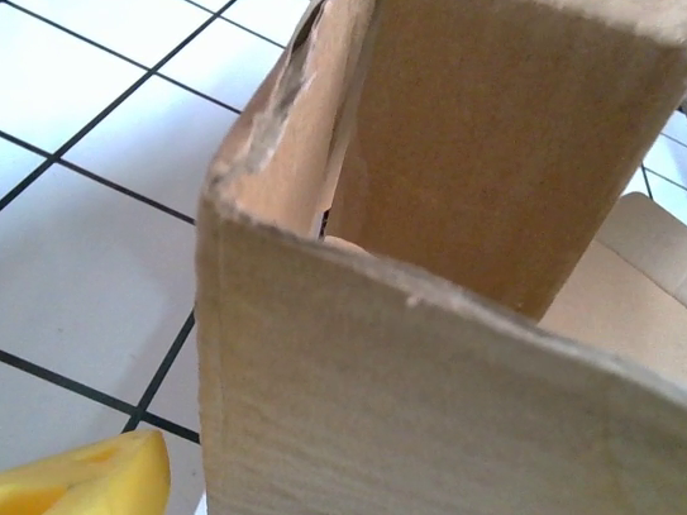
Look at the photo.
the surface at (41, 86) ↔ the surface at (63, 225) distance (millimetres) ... 101
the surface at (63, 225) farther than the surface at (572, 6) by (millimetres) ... 158
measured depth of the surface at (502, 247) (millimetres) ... 88
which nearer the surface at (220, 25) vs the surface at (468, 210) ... surface at (468, 210)
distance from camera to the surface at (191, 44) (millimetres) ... 348
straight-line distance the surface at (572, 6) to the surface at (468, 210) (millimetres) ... 33
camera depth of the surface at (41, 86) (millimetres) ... 273
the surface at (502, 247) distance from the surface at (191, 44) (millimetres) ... 327
